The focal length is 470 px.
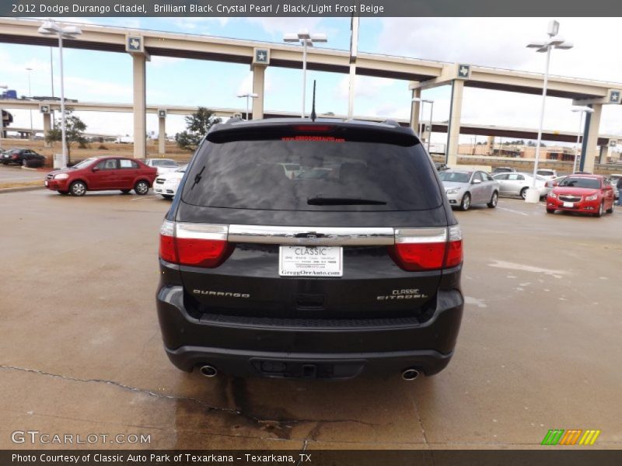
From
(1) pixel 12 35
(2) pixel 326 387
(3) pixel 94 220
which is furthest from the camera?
(1) pixel 12 35

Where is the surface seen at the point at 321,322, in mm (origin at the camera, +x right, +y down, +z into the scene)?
(60, 514, 2699)

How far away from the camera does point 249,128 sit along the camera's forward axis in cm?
296

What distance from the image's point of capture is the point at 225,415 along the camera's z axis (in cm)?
316

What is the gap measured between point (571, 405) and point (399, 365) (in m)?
1.60

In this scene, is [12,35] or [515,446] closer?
[515,446]

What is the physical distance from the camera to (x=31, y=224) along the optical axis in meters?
10.4

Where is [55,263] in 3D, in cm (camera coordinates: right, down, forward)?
(-381, 46, 703)

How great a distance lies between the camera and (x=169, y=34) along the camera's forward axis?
43.9 meters

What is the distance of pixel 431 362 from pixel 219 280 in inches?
52.6

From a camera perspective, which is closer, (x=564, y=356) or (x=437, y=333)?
(x=437, y=333)

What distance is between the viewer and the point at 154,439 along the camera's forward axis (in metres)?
2.87

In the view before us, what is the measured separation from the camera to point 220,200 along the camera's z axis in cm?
274

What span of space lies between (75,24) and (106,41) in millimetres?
4725

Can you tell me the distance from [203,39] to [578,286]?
145 ft

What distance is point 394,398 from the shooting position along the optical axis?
3.47m

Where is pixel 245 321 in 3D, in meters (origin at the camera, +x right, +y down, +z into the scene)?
(-0.38, 0.51, 2.70)

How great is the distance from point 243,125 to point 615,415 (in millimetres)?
3239

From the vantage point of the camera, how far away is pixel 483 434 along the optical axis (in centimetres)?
303

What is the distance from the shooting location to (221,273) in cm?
267

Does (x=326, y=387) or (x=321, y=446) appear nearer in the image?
(x=321, y=446)

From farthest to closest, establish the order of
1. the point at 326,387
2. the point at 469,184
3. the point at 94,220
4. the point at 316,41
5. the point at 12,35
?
the point at 12,35, the point at 316,41, the point at 469,184, the point at 94,220, the point at 326,387

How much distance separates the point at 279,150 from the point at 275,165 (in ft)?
0.40
